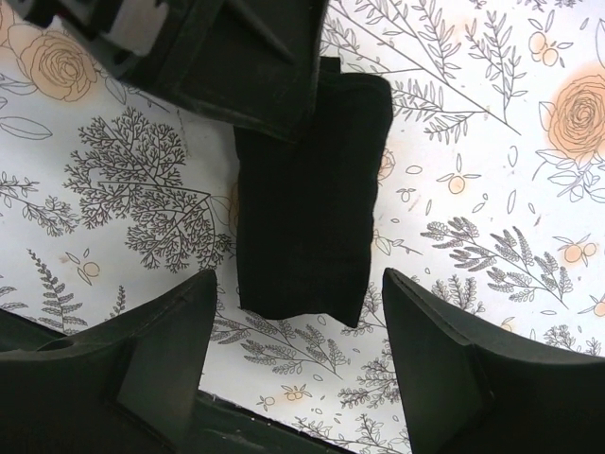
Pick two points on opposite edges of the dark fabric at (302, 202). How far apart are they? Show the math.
Physical size ≈ 11.5 cm
Endpoints: (285, 318), (323, 61)
Size in pixels = sqrt((323 - 285)^2 + (318 - 61)^2) = 260 px
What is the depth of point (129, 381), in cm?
7.5
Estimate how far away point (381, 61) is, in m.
0.17
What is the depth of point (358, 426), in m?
0.23
